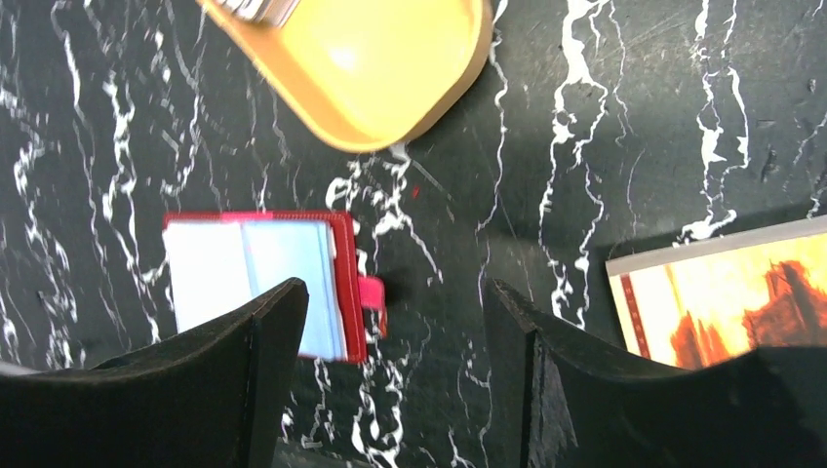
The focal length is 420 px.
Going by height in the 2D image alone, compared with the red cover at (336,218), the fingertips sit lower.
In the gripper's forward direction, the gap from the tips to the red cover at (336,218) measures 10 cm.
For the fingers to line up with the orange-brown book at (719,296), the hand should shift 14 cm to the right.
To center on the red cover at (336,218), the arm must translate left.
